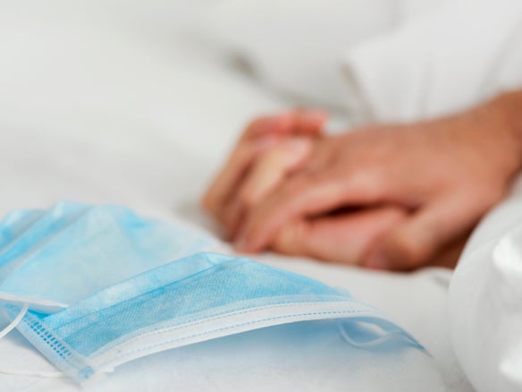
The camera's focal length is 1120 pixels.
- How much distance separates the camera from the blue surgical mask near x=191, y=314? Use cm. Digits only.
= 43.8
